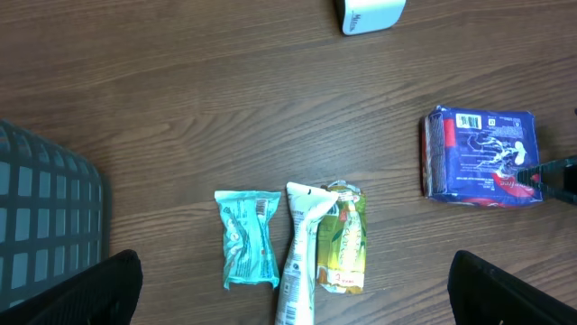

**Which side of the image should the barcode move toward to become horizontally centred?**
left

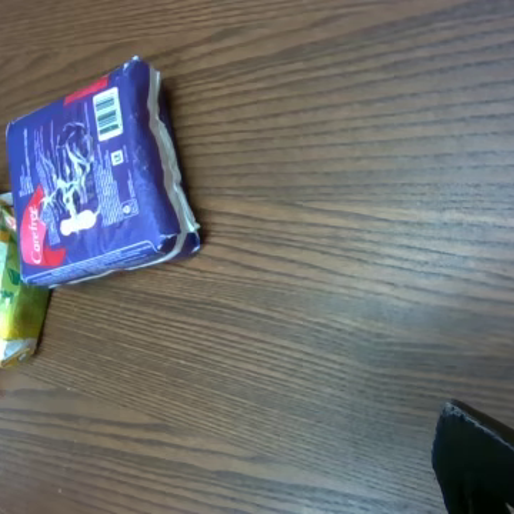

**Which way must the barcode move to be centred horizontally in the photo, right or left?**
right

